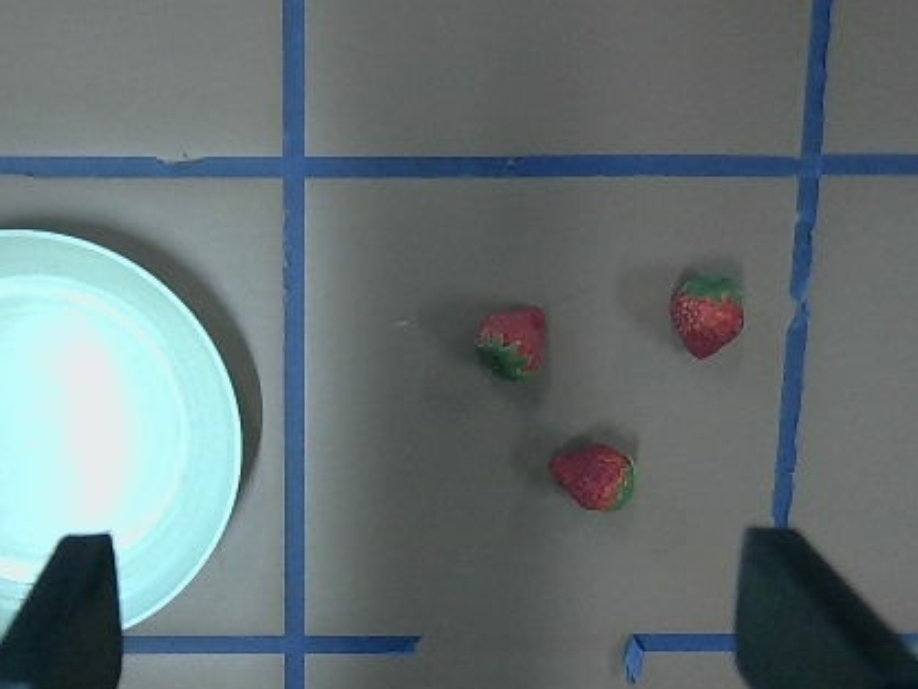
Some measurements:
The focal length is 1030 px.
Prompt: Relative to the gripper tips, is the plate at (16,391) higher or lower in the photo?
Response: higher

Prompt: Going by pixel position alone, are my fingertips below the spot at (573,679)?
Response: no

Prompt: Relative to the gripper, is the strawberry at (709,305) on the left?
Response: no

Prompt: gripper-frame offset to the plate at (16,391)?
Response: left 6.9 inches / down 2.6 inches / forward 12.4 inches

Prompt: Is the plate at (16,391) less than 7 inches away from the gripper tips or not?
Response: no

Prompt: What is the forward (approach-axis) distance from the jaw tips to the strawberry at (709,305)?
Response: approximately 11.9 inches

